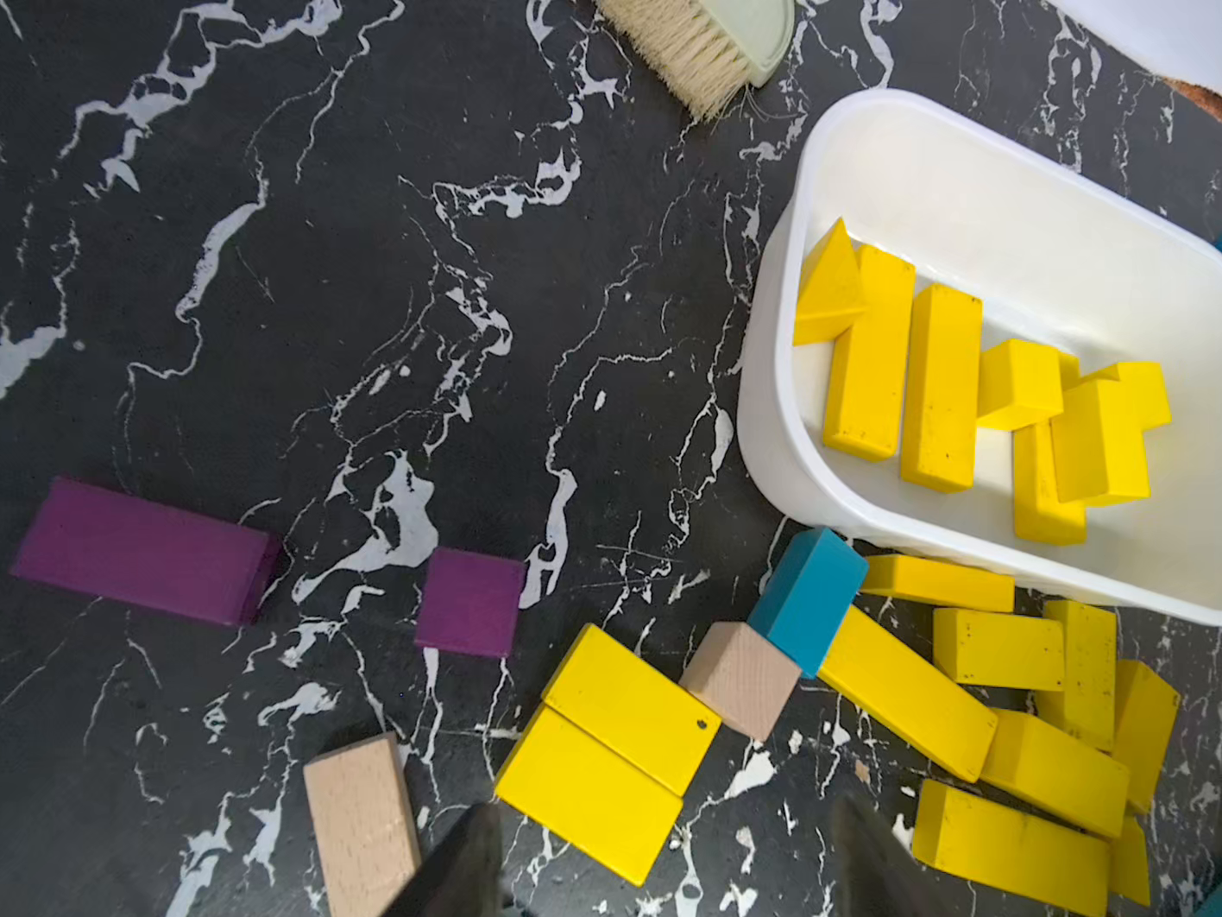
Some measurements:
Which way does the white tub @ x=1028, y=224 travel if it's shoved outward, away from the photo's middle, right or left?
1) right
2) left
Answer: 1
If you cut the photo in half but wanted to keep the part of the white tub @ x=1028, y=224, which half would you throw away, left or right?
1) left
2) right
Answer: 1
